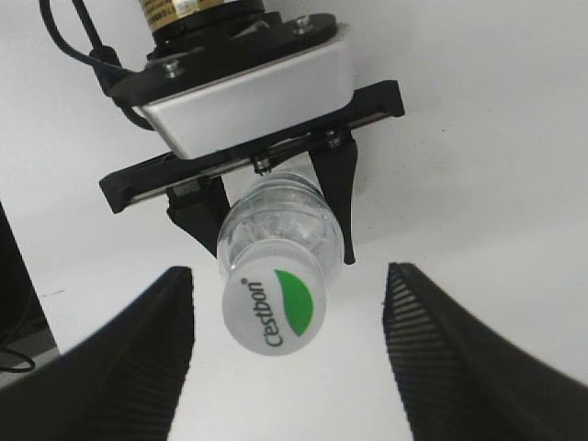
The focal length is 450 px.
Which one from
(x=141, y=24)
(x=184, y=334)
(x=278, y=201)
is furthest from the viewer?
(x=141, y=24)

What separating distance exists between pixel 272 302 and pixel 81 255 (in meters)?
0.221

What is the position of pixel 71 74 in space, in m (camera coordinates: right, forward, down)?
(-0.146, 0.295, -0.084)

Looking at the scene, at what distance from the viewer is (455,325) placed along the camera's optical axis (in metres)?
0.087

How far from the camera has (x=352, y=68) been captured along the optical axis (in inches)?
6.14

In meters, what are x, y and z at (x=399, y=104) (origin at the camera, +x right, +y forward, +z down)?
(0.053, 0.234, -0.052)

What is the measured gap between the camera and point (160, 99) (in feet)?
0.482

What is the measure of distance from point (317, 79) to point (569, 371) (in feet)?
0.976

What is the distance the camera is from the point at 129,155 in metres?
0.301

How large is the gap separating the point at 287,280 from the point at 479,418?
76 millimetres

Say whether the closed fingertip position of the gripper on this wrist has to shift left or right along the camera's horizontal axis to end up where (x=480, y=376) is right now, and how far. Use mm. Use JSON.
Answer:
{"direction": "right", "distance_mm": 30}

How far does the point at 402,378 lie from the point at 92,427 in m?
0.071

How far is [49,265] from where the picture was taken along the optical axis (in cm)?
30.9

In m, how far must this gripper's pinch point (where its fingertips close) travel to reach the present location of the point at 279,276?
0.016

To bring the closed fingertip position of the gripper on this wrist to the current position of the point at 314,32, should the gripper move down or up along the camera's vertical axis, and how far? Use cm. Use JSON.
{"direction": "up", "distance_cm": 8.1}

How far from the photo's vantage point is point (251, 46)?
0.150 metres

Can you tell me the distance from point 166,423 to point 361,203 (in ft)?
0.740

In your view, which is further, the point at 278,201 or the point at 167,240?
the point at 167,240

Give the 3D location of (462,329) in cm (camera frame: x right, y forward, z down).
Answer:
(3.1, 8.6, 2.4)

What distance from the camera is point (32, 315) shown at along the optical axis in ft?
1.057

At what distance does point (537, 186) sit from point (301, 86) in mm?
223

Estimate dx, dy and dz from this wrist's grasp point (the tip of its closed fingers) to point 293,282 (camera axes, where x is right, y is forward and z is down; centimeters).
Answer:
(0.0, 1.6, -0.2)

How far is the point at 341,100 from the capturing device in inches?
6.19

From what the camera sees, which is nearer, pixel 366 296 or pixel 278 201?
pixel 278 201

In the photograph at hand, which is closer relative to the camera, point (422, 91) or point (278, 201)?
point (278, 201)

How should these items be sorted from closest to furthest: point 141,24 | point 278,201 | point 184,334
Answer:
point 184,334 → point 278,201 → point 141,24

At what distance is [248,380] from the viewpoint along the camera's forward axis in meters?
0.321
